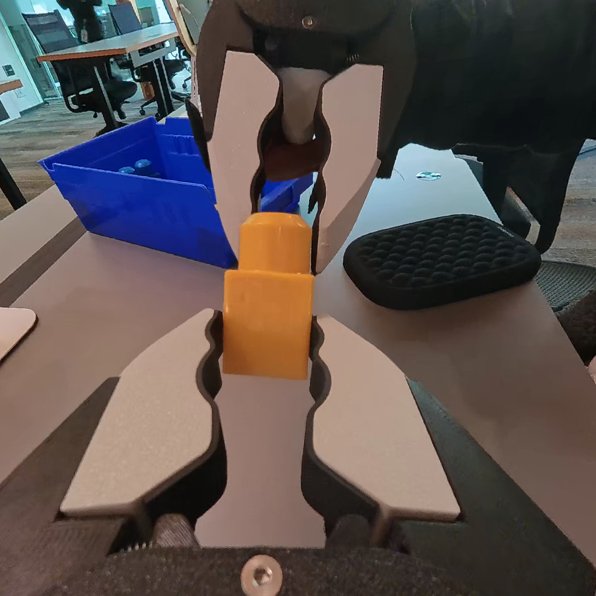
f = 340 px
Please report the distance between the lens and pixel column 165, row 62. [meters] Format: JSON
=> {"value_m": 4.094}
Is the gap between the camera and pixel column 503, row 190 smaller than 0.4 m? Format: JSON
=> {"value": false}
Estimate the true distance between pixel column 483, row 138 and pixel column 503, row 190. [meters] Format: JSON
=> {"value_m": 0.664}
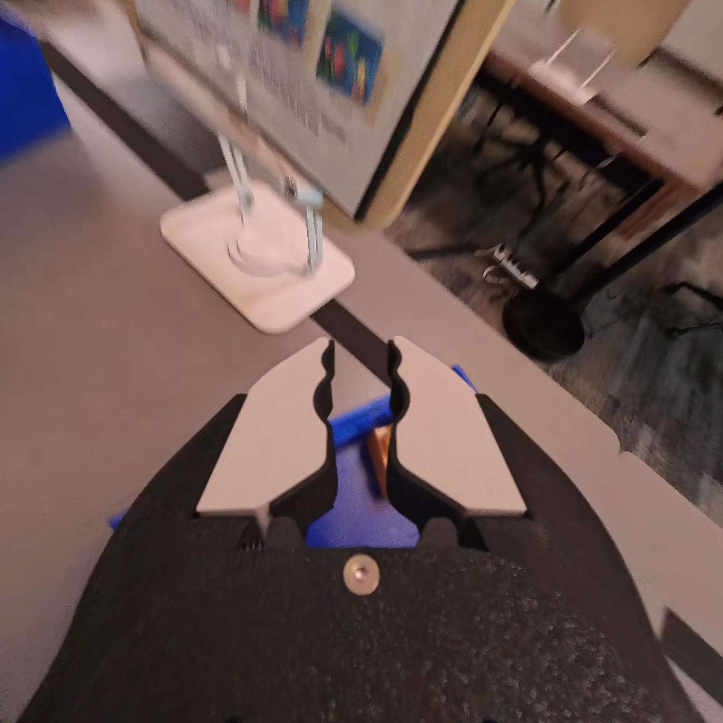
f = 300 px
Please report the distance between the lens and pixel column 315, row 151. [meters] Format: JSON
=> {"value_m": 0.226}
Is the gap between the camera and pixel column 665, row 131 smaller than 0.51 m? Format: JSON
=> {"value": false}
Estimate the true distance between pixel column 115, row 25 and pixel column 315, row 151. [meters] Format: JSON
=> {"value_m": 0.698}
